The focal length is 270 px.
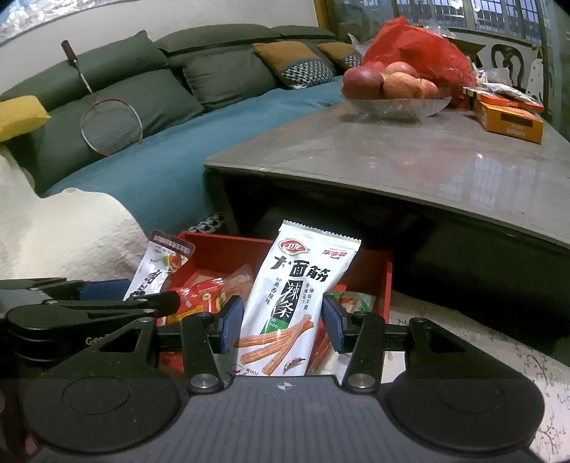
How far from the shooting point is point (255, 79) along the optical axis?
1092 millimetres

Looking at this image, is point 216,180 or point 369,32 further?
point 369,32

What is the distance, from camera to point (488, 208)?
0.568 ft

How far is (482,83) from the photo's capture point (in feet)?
1.364

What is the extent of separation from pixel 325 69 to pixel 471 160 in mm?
1228

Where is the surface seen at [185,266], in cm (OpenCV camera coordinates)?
(-14.4, 3.8, 36.9)

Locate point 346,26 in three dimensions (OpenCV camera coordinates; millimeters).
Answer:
(627, -2176, 1993)

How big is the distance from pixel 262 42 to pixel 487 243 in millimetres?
1574

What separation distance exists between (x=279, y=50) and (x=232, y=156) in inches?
43.75

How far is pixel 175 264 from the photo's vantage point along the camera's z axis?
0.683 ft

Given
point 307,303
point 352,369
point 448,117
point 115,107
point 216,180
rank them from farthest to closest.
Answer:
point 115,107, point 448,117, point 216,180, point 307,303, point 352,369

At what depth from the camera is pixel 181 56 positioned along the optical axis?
93.2 centimetres

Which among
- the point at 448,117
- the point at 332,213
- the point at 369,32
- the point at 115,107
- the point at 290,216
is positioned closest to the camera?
the point at 332,213

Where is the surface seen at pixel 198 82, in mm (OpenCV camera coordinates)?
(-380, -699, 983)

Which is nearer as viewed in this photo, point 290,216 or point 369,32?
point 290,216

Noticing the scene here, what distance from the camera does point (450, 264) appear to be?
22.3 cm

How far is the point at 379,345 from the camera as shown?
0.241ft

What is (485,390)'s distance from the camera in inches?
1.63

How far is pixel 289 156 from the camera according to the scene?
324mm

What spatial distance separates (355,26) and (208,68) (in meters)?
1.966

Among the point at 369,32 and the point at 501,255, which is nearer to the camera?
the point at 501,255

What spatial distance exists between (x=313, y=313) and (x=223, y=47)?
1394 millimetres

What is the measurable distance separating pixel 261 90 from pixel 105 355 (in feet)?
4.290
